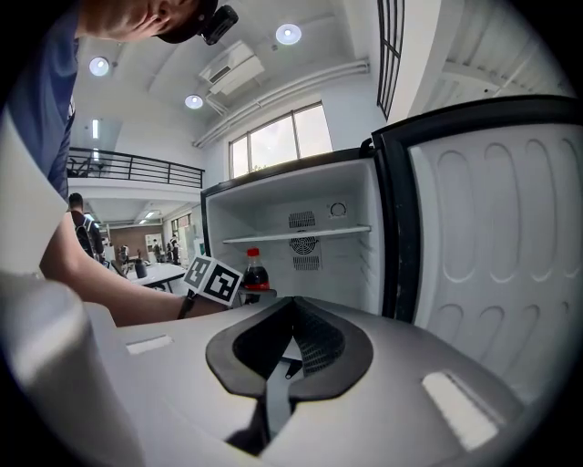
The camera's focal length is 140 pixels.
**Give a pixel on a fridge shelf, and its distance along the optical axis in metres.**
(296, 234), 0.29 m

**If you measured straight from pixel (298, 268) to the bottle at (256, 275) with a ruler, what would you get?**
0.18 m

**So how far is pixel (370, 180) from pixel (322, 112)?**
They're about 4.08 m apart.

